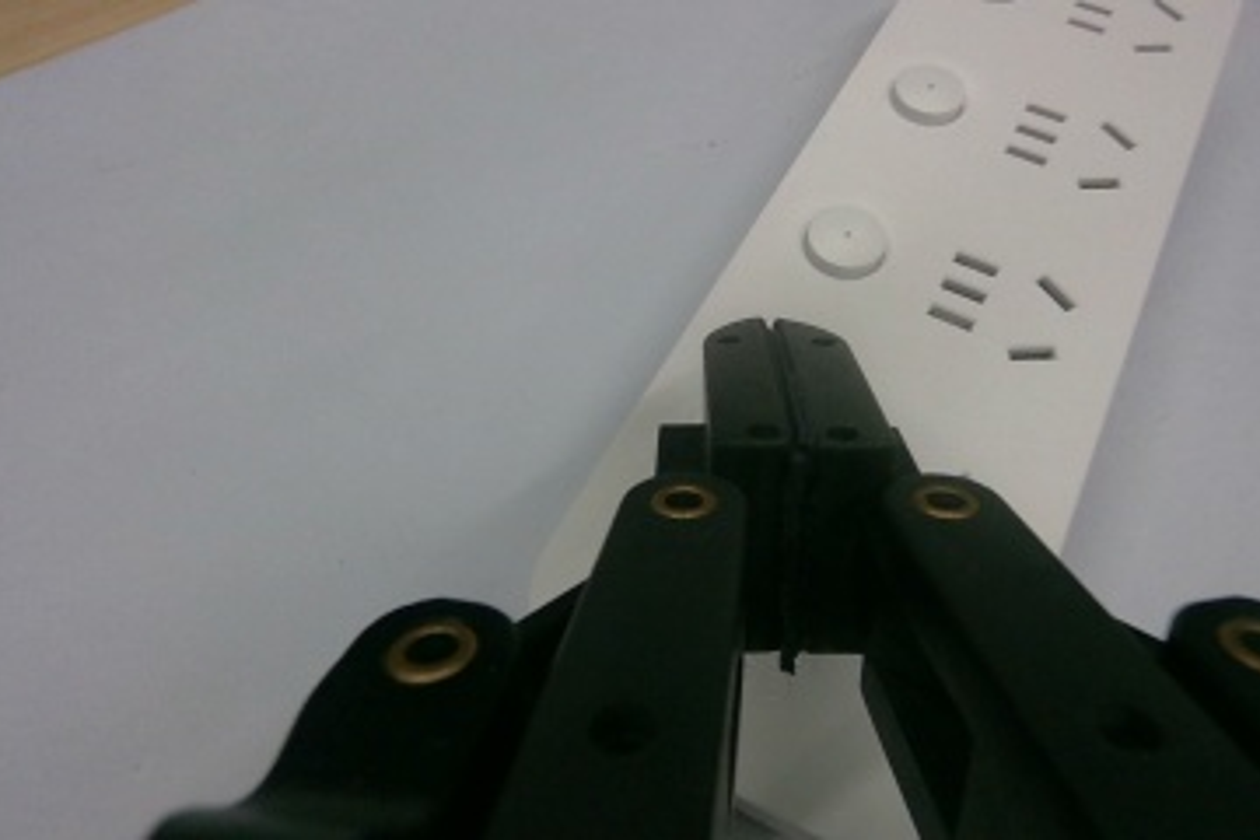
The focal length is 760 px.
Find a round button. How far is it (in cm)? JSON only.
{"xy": [845, 239], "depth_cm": 13.5}
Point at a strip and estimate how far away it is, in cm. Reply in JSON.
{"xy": [1006, 229], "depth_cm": 13.8}
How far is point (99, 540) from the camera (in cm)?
14.6
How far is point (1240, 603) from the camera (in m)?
0.07
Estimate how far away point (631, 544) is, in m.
0.07
